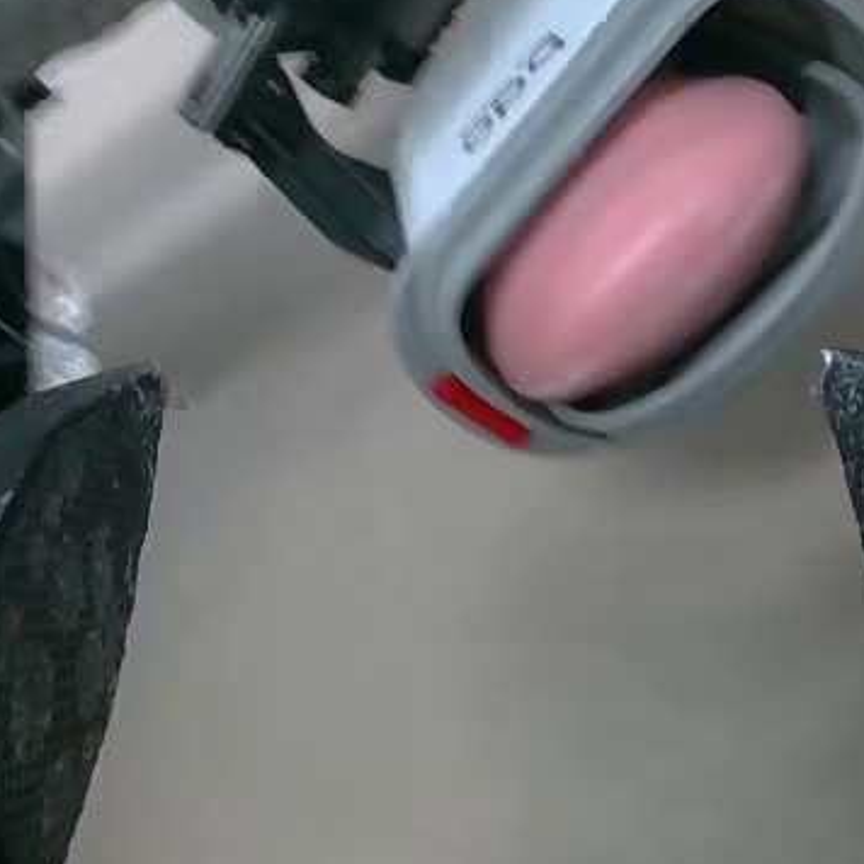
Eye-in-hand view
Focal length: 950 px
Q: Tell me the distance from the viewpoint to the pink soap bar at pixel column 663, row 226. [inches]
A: 4.5 in.
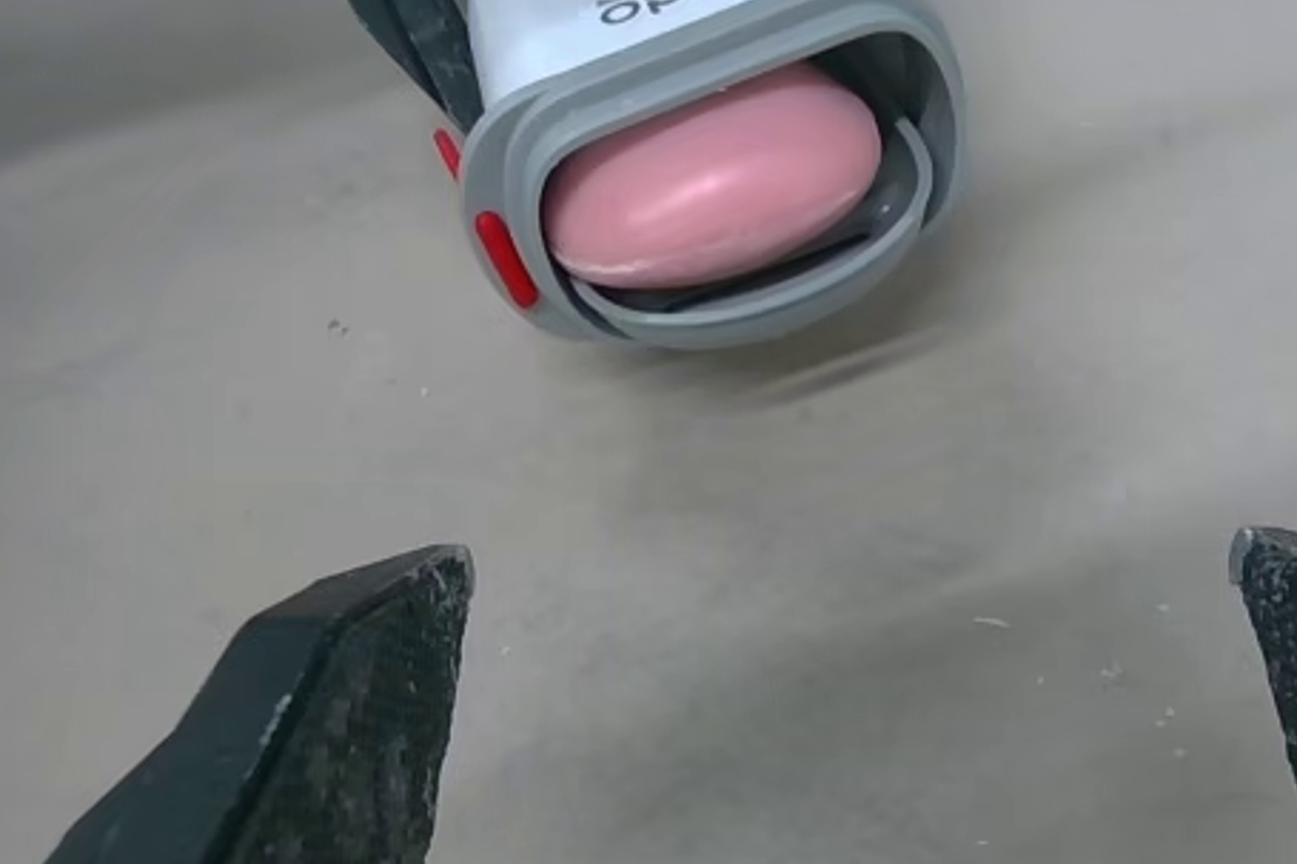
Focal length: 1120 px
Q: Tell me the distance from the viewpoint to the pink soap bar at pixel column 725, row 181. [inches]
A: 5.8 in.
